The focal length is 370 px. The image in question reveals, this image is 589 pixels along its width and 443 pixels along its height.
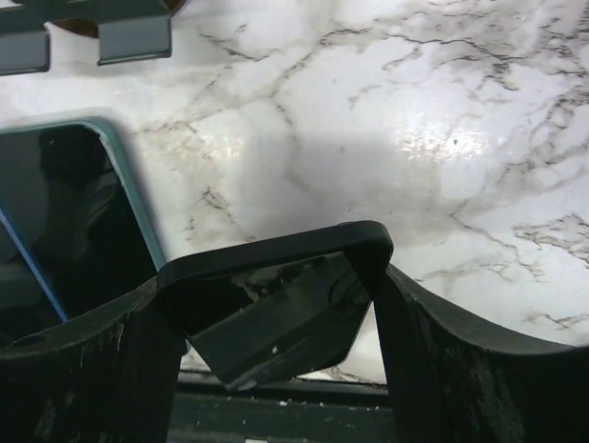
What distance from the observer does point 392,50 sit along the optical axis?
0.484 ft

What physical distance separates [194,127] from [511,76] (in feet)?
0.444

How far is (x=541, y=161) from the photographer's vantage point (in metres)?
0.162

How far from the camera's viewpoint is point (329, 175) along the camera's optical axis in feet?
0.572

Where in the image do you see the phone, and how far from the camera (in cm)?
[267,305], 12.0 cm

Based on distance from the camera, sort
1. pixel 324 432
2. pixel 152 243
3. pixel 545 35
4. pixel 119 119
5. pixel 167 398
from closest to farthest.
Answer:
1. pixel 167 398
2. pixel 545 35
3. pixel 119 119
4. pixel 152 243
5. pixel 324 432

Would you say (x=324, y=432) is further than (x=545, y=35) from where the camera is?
Yes

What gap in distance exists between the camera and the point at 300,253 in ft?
0.343

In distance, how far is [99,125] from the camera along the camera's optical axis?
165mm

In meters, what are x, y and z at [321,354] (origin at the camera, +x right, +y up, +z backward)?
(0.011, -0.055, -0.155)

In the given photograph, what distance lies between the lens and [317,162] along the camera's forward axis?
0.564 ft

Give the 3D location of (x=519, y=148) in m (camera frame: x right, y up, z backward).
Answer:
(0.098, 0.032, -0.161)

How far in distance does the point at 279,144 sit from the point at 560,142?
0.122 metres

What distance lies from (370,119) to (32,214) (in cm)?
17.2

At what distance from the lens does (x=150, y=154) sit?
0.582 ft

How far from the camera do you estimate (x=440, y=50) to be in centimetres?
14.6

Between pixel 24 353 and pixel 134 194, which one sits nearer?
pixel 24 353

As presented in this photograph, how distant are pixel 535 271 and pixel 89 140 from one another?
0.736 feet
